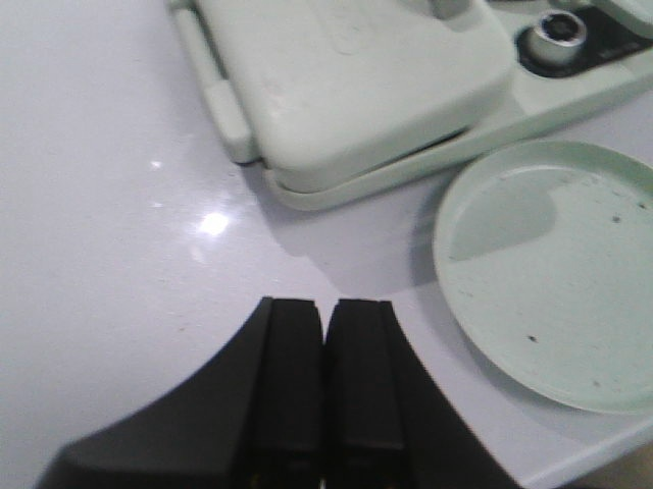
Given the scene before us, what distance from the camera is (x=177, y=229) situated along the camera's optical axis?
37.5 centimetres

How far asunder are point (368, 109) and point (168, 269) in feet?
0.605

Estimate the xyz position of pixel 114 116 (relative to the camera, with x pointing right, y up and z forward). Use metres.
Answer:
(-0.180, 0.089, 0.425)

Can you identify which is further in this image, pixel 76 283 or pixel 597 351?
pixel 76 283

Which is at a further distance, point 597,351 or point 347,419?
point 597,351

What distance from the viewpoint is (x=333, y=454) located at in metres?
0.074

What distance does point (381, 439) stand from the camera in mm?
71

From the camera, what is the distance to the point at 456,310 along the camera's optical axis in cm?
31.9

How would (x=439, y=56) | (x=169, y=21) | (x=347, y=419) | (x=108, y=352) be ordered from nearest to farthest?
(x=347, y=419) < (x=439, y=56) < (x=108, y=352) < (x=169, y=21)

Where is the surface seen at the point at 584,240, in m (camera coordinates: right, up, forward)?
(0.176, -0.013, 0.347)

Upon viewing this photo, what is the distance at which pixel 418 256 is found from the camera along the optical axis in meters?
0.355

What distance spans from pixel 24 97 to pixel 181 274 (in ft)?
0.757

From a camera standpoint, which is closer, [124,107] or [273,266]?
[273,266]

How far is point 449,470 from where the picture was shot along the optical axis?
0.217ft

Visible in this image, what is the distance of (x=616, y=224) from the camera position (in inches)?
13.79

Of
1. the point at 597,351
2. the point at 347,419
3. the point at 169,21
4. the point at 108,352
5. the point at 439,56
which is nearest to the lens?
the point at 347,419

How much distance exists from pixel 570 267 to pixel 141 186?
320 millimetres

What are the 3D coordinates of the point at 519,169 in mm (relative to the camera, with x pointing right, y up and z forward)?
(142, 39, 371)

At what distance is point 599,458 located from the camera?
0.297m

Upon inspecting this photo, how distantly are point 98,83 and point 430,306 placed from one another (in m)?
0.341

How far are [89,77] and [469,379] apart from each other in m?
0.398

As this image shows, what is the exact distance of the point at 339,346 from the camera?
95mm

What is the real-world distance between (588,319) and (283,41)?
26.3cm
